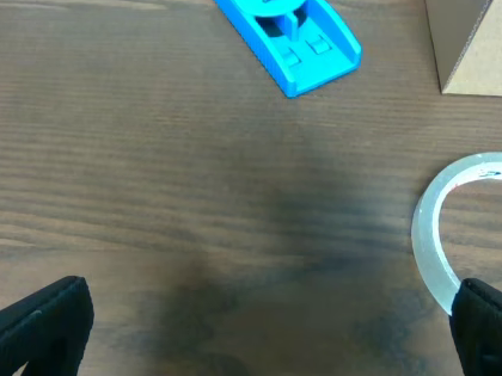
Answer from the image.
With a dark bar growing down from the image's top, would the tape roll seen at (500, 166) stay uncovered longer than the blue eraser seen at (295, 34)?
yes
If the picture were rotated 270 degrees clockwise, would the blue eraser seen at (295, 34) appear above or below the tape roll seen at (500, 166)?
below
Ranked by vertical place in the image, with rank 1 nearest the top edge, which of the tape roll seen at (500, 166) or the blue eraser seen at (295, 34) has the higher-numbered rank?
the tape roll
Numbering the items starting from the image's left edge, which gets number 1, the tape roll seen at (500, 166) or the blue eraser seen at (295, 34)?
the blue eraser
